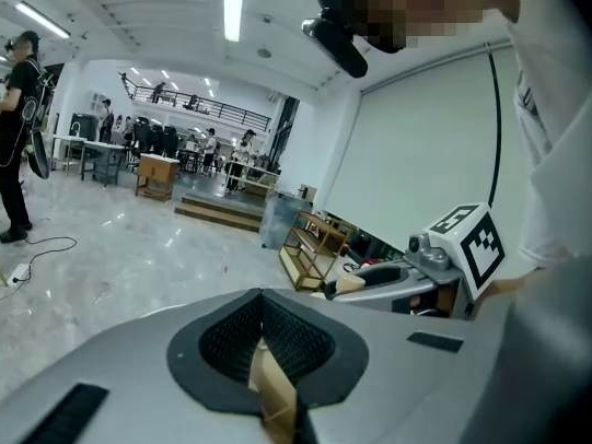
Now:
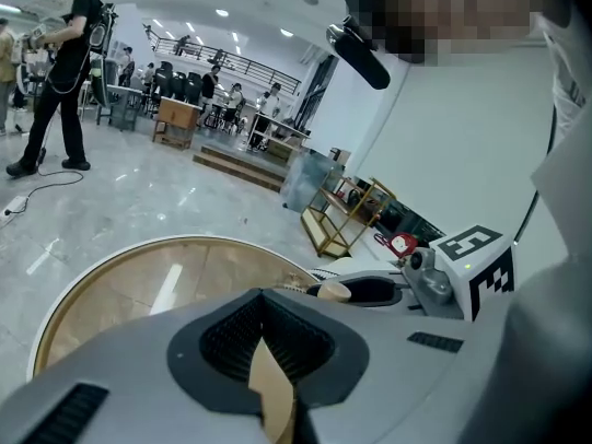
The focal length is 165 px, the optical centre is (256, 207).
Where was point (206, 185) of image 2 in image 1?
[188, 237]
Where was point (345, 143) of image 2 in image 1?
[311, 180]
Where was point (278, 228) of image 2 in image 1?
[257, 270]
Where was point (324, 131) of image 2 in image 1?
[293, 169]
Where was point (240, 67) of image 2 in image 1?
[213, 110]
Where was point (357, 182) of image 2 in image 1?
[325, 215]
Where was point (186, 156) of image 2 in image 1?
[168, 209]
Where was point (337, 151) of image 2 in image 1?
[305, 189]
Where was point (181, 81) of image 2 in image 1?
[157, 134]
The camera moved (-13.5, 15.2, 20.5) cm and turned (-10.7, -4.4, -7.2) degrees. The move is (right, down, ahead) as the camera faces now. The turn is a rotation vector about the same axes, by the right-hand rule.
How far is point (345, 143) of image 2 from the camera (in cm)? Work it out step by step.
Match in image 1: (311, 180)
Lens distortion: too large to triangulate
Estimated depth ≈ 206.9 cm
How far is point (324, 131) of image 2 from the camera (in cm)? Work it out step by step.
Match in image 1: (293, 169)
Lens distortion: too large to triangulate
Estimated depth ≈ 280.4 cm
